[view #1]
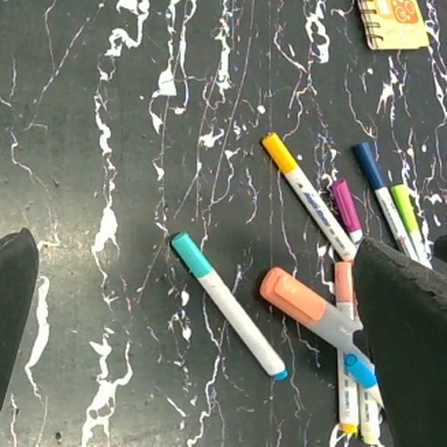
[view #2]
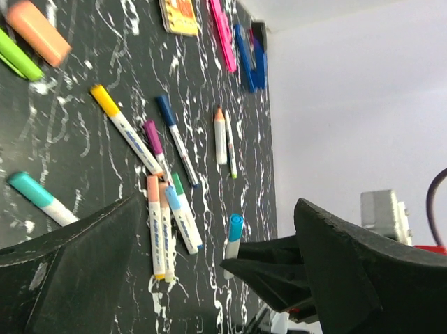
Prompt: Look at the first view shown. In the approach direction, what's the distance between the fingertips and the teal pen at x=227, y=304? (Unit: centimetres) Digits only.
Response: 8.1

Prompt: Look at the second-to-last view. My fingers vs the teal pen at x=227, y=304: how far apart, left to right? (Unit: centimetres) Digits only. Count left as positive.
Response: -2.1

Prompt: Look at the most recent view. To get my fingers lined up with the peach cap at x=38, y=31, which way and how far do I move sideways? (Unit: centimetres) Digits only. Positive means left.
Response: 13.2

